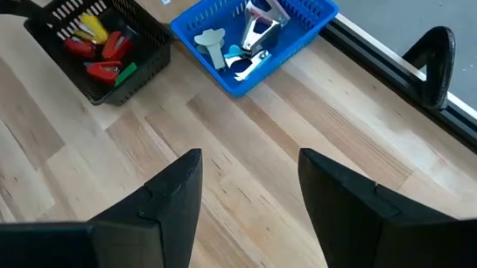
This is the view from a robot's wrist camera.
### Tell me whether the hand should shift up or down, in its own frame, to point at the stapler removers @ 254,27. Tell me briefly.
Shift up.

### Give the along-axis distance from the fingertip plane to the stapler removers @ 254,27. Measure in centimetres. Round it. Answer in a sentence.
Only counting the approach direction, the stapler removers @ 254,27 is forward of the fingertip plane by 26 centimetres.

